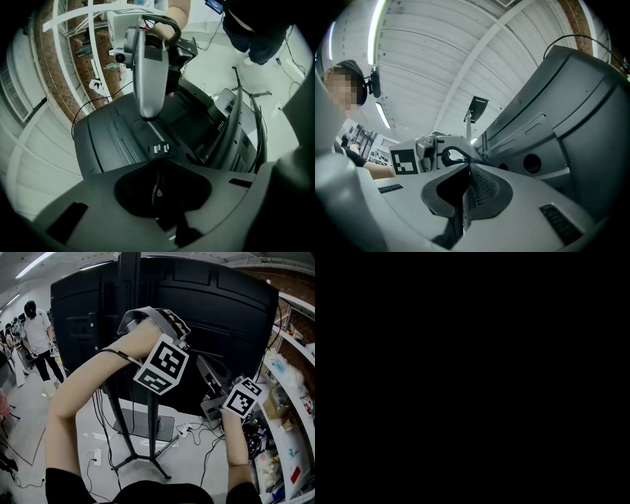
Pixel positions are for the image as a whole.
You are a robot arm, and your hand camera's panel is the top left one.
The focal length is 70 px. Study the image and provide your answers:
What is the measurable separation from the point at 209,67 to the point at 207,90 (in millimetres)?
408

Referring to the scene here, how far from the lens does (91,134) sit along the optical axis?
0.23 metres

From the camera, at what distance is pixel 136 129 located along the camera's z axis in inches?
5.84

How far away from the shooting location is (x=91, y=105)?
1.29m

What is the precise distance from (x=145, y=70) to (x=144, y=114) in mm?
37

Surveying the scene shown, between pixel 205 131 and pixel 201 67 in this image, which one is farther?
pixel 201 67

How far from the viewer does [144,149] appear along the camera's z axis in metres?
0.13

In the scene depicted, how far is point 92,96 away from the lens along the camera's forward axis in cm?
124.8

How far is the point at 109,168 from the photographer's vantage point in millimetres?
177

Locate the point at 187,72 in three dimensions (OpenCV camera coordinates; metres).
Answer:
(0.573, -1.042, 1.255)

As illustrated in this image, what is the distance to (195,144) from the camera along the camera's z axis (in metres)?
0.23

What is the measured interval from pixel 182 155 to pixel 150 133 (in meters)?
0.07

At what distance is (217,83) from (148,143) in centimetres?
143.6

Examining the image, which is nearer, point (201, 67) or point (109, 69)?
point (201, 67)

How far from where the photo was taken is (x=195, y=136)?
0.24 m

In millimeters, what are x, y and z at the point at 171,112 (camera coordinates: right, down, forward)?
(51, -50, 287)

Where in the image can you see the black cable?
(155,188)

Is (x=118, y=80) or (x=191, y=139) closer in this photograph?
(x=191, y=139)
